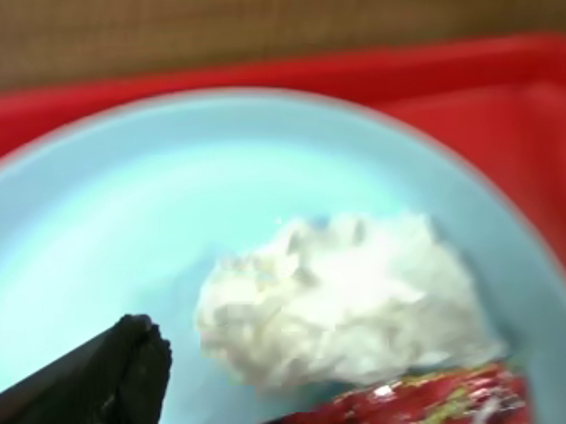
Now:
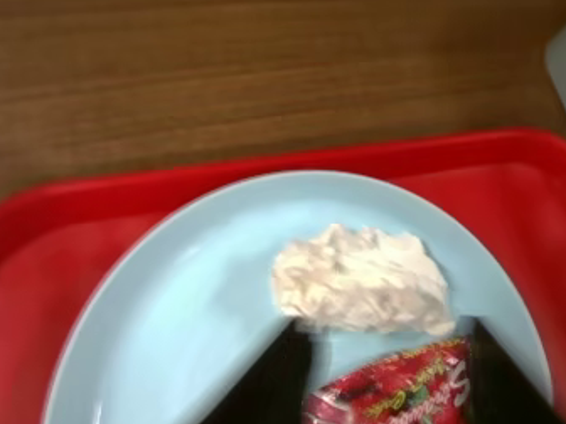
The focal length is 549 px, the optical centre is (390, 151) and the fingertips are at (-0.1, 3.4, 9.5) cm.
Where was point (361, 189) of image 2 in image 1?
[326, 125]
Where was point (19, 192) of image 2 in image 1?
out of view
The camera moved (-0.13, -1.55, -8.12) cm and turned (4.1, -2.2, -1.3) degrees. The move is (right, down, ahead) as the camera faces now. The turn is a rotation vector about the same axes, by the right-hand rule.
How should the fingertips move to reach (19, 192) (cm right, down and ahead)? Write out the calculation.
Same point in image 1: out of view, so can't triangulate
Estimated depth ~ 20.3 cm
Right of the camera ~ -13.9 cm
Down from the camera ~ 1.5 cm
Offset = (right, down, depth) - fingertips = (-13.9, 1.5, 20.3) - (-0.1, 3.4, 9.5) = (-13.8, -1.9, 10.8) cm
If I closed now, would that point be between the fingertips? no
